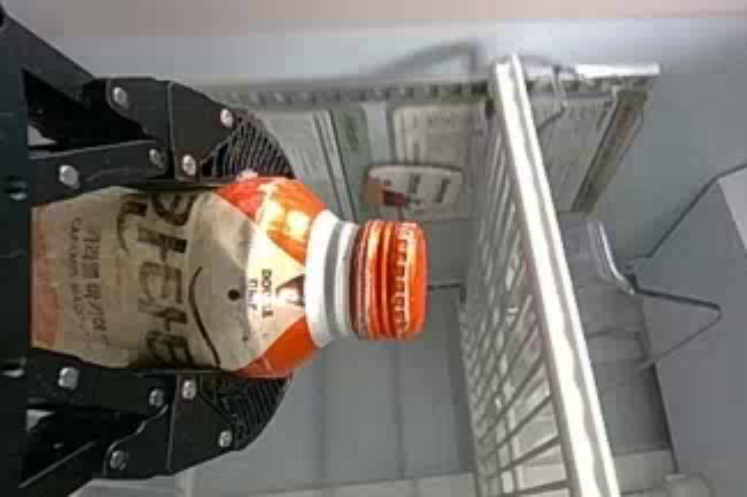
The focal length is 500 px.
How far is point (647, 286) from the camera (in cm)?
53.4
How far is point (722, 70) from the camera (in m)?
0.304
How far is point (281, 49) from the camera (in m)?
0.260
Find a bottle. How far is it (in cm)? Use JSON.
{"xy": [224, 277], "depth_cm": 13.1}
